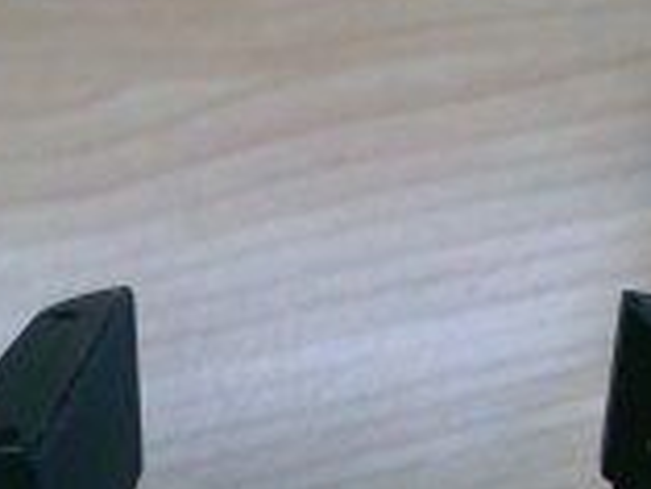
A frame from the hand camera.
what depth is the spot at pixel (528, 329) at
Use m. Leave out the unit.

0.158

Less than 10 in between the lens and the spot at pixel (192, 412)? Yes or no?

yes

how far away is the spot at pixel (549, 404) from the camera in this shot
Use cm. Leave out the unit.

15.1

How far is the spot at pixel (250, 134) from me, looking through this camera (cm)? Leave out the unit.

16.6

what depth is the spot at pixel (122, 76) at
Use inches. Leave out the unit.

6.5

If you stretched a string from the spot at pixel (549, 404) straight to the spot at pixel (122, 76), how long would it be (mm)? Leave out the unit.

96

